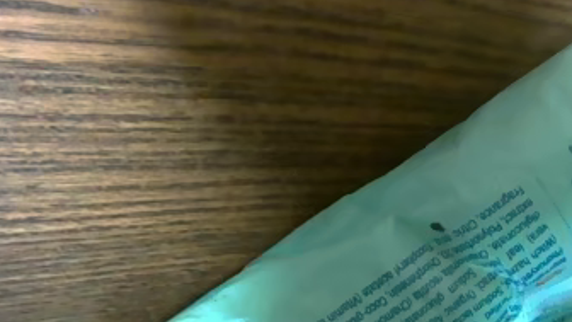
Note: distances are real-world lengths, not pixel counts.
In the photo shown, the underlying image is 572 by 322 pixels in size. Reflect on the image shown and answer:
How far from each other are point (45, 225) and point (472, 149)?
64 mm

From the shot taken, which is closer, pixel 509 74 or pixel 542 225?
pixel 542 225

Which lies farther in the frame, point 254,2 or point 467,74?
point 467,74

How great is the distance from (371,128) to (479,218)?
25mm

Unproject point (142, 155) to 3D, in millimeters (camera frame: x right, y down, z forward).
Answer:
(-21, -1, 83)

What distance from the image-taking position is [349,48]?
0.090 meters

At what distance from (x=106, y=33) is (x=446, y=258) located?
5.9 cm

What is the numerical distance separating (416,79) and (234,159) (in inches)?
1.39

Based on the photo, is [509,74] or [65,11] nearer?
[65,11]

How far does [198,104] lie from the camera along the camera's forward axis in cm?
8.4

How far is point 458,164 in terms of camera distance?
0.275 ft

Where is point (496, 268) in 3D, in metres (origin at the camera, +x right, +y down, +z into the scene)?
(0.034, 0.017, 0.086)

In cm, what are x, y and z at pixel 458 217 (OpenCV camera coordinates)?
(2.7, 0.9, 8.3)

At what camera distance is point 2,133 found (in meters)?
0.075

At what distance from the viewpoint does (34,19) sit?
2.82 inches

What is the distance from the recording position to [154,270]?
92 mm

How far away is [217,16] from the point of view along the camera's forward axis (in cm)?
8.0

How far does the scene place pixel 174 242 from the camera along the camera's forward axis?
91 millimetres

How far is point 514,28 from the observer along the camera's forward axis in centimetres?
10.2

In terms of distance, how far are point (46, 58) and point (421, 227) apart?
0.057 m
